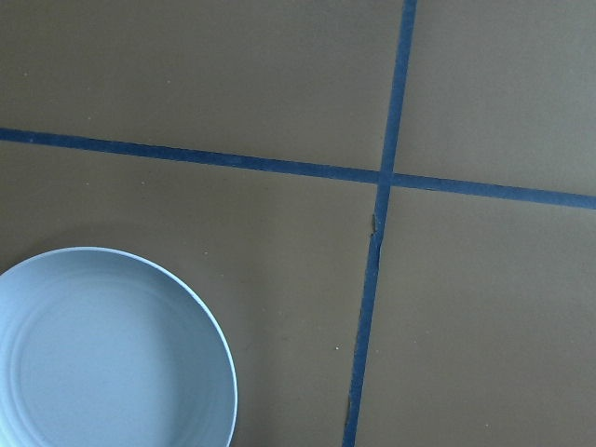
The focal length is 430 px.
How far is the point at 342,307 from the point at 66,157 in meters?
0.255

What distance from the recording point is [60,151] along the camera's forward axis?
0.349 meters

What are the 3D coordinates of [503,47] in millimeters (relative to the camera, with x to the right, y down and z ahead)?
(157, -135, 331)

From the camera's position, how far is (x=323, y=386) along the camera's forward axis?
1.164 ft

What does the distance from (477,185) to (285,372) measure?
0.215 metres

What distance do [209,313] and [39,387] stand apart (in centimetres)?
16.4

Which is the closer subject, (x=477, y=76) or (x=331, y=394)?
(x=477, y=76)

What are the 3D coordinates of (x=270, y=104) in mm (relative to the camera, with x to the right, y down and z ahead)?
(-23, -93, 341)

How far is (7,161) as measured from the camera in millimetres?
352

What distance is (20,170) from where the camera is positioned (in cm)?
35.2

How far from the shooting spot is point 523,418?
350mm

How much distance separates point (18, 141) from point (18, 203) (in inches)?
2.01

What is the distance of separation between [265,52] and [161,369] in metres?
0.268

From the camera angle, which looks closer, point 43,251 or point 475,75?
point 475,75

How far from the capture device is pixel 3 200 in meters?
0.354

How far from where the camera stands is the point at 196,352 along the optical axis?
34.6 centimetres

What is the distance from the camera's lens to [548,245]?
0.340 meters

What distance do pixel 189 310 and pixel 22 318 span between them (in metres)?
0.136

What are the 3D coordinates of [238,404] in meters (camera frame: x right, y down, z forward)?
(-0.050, 0.152, 0.359)

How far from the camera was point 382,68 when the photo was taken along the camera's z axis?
1.100ft
